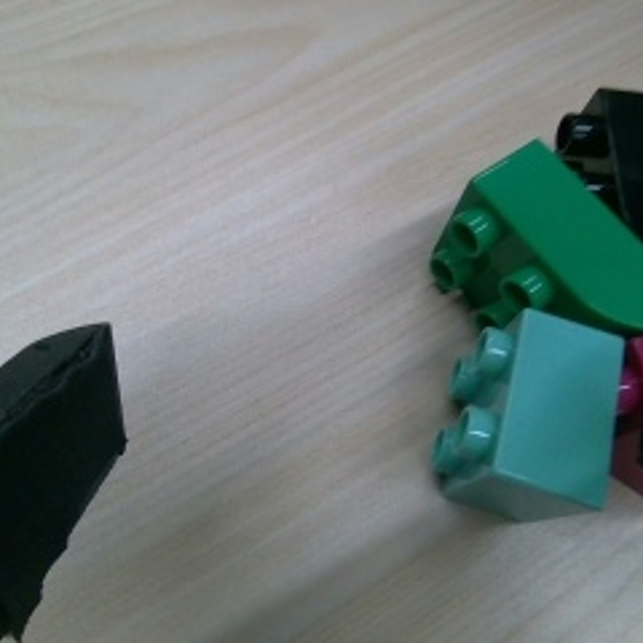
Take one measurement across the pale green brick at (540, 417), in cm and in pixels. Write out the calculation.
Real size ≈ 2.5 cm
Opposite edges: (461, 409), (613, 425)
Apparent size = √((613 − 461)² + (425 − 409)²) = 153 px
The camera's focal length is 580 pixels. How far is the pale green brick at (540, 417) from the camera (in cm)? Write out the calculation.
Depth = focal length × real size / apparent size = 580 × 2.5 / 153 = 9.5 cm
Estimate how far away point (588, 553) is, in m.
0.122
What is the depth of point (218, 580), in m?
0.113
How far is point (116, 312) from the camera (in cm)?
13.2
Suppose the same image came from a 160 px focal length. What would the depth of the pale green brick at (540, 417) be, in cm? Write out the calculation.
Depth = focal length × real size / apparent size = 160 × 2.5 / 153 = 2.6 cm
